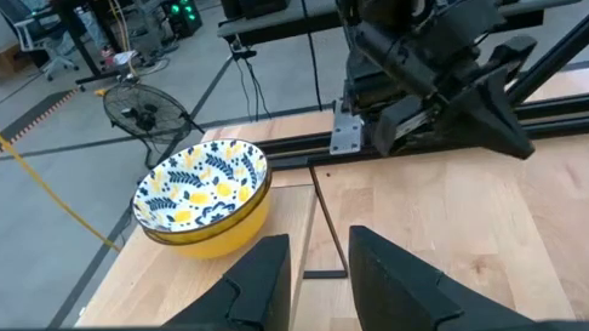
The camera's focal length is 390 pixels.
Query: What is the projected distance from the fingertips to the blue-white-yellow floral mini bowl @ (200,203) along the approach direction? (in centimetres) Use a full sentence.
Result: In the gripper's forward direction, the gap from the tips to the blue-white-yellow floral mini bowl @ (200,203) measures 24.3cm.
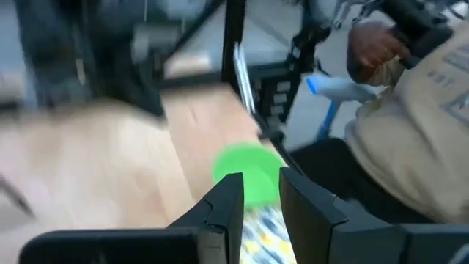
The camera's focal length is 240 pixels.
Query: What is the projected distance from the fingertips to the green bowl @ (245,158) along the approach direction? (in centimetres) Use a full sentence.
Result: In the gripper's forward direction, the gap from the tips to the green bowl @ (245,158) measures 28.2cm.
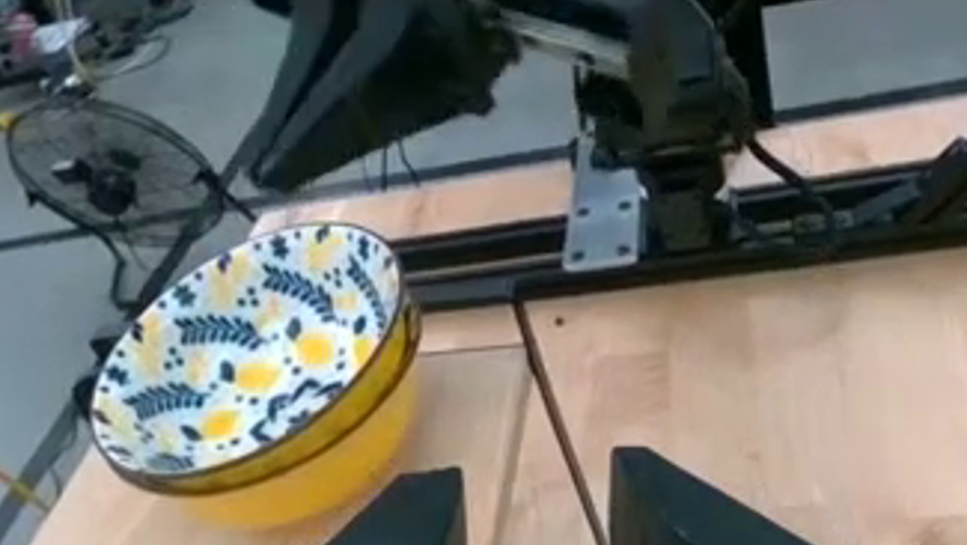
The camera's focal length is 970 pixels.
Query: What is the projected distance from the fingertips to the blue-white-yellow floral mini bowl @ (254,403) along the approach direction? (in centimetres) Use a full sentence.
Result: In the gripper's forward direction, the gap from the tips to the blue-white-yellow floral mini bowl @ (254,403) measures 23.6cm.
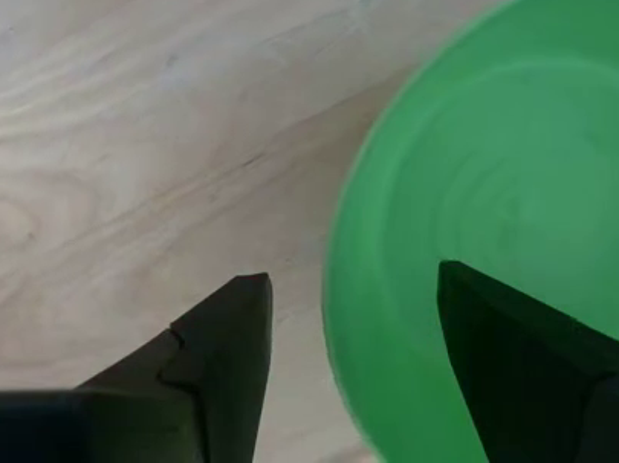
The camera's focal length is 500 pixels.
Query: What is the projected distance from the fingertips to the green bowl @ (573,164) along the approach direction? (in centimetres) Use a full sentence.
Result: In the gripper's forward direction, the gap from the tips to the green bowl @ (573,164) measures 3.0cm.
